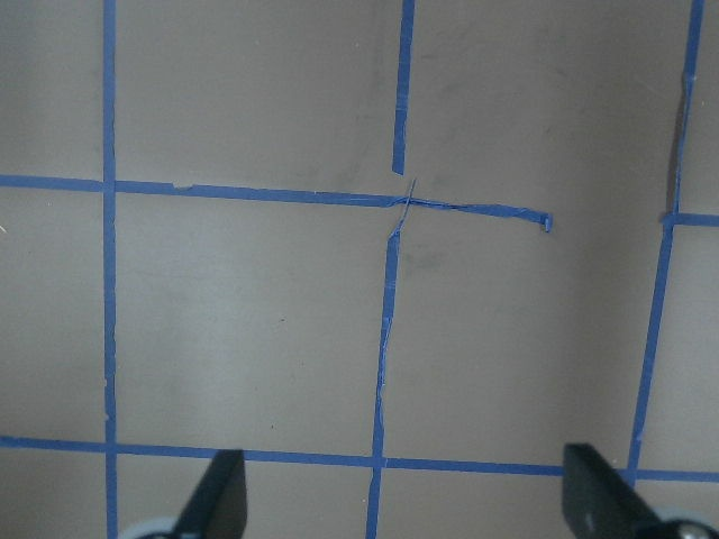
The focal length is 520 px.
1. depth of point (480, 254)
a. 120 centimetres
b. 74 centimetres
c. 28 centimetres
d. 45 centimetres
d
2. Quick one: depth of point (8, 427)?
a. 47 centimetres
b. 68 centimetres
a
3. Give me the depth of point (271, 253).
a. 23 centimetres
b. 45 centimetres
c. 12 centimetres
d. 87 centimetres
b
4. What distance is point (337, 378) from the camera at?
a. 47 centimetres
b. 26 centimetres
a
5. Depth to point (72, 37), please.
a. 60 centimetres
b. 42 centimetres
b
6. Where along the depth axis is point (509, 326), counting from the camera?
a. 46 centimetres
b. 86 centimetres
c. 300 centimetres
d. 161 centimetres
a
